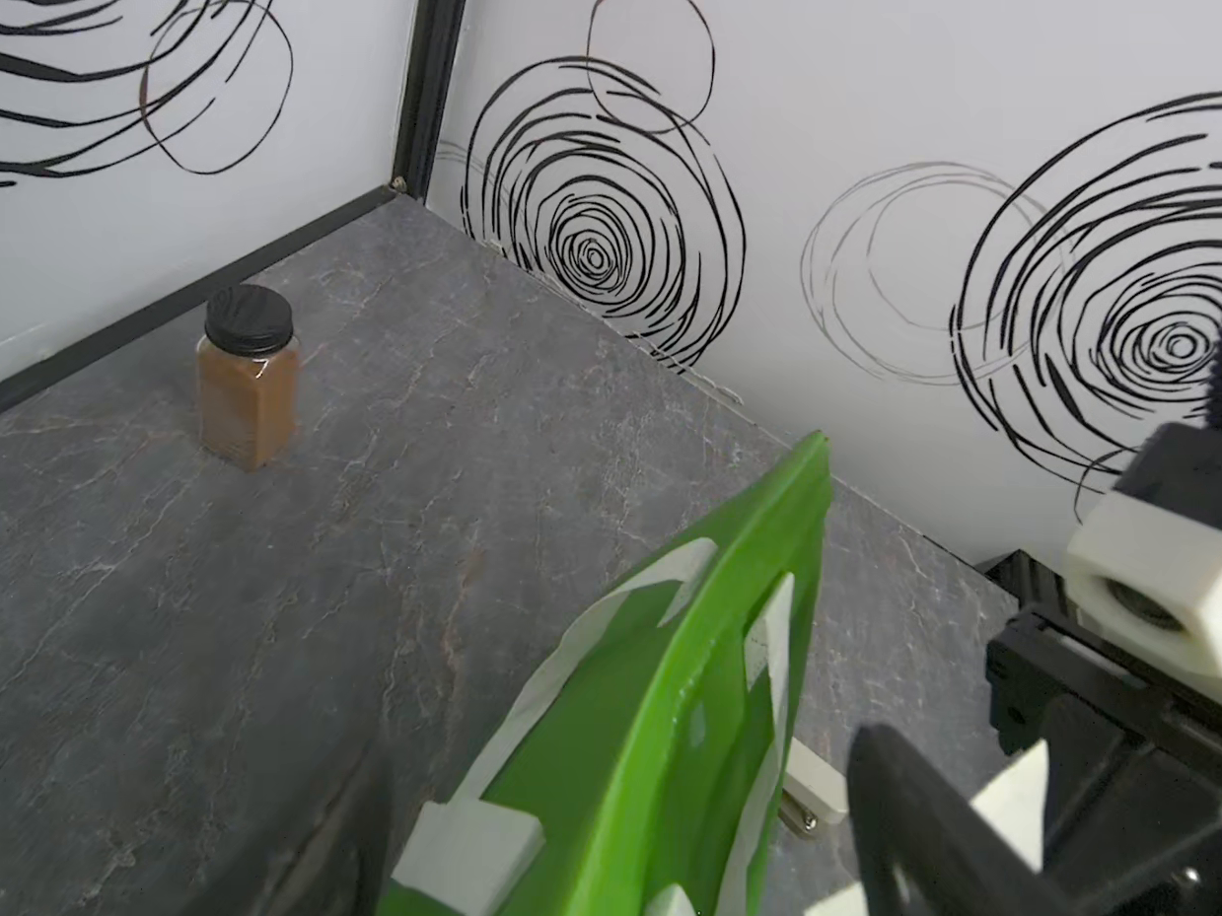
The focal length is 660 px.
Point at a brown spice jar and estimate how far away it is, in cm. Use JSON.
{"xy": [247, 348], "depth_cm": 36.0}
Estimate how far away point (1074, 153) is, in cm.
48.6
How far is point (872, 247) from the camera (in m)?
0.576
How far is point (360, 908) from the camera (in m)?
0.085
